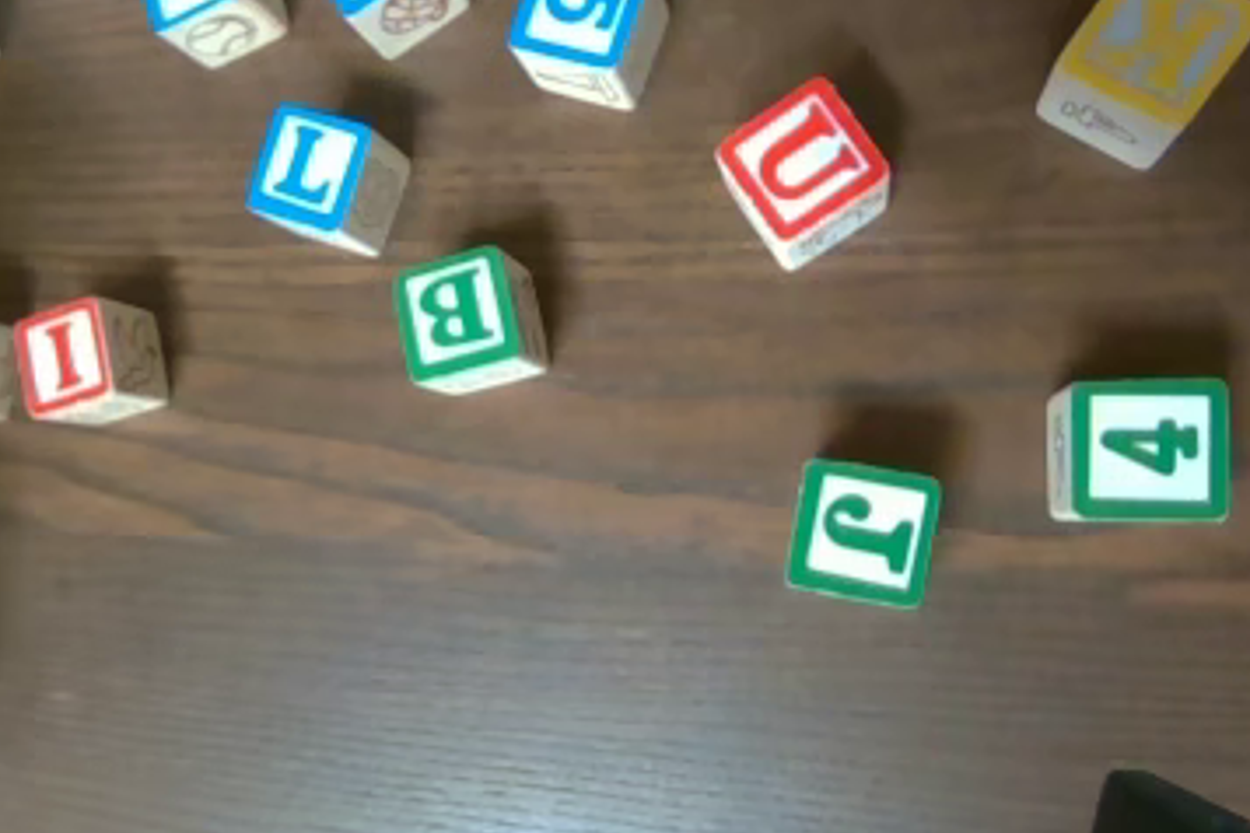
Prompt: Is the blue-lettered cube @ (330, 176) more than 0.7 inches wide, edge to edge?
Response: Yes.

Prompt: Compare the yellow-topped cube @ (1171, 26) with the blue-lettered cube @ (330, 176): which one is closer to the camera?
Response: The yellow-topped cube.

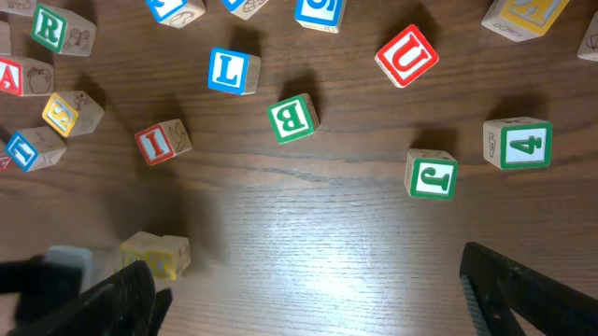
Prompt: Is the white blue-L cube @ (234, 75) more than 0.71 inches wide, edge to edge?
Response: Yes.

